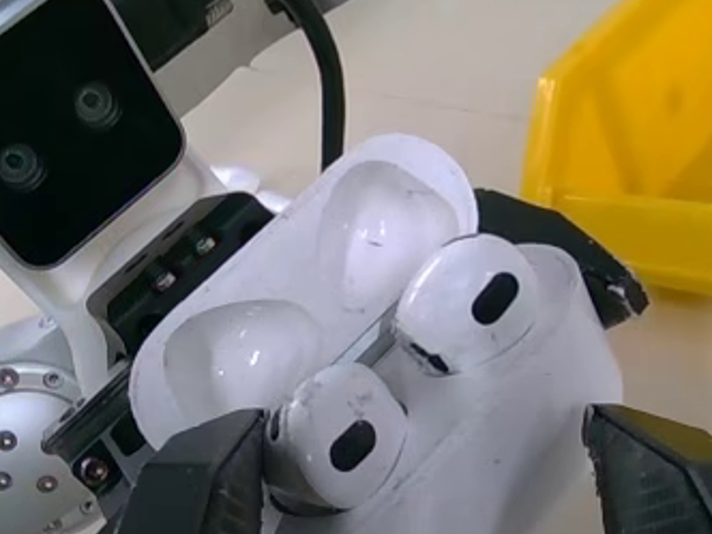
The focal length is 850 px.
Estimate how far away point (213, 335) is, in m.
0.117
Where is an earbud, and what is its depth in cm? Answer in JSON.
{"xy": [468, 307], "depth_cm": 10.6}
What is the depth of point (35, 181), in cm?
15.2
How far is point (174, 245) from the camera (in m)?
0.166
